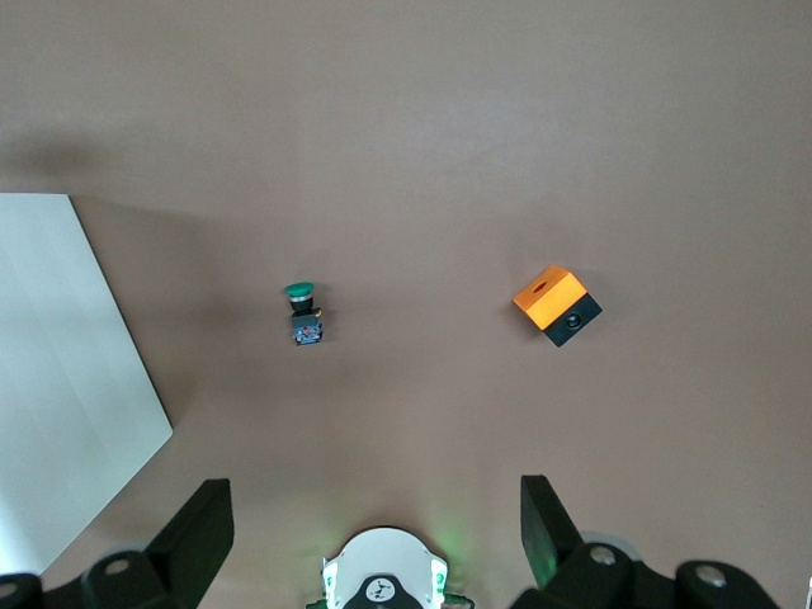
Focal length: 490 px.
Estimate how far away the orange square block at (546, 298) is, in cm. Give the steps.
Actual size: about 7.1 cm
Edge pixels: (528, 314), (573, 275)
Size in pixels = sqrt((573 - 528)^2 + (314 - 275)^2) = 60 px
Distance from the camera = focal length * actual size / size in pixels = 490 * 7.1 / 60 = 58.0 cm
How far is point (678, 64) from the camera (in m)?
0.610
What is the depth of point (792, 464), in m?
0.732
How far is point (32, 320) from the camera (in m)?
0.504
